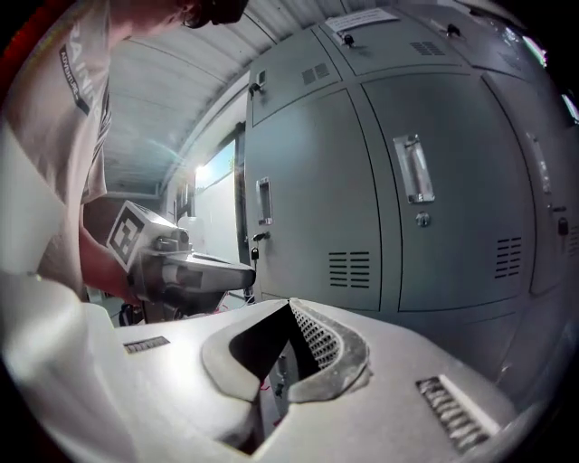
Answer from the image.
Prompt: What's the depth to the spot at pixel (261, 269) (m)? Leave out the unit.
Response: 0.313

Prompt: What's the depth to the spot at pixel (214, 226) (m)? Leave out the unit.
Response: 1.853

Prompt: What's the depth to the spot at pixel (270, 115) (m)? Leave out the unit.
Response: 0.290

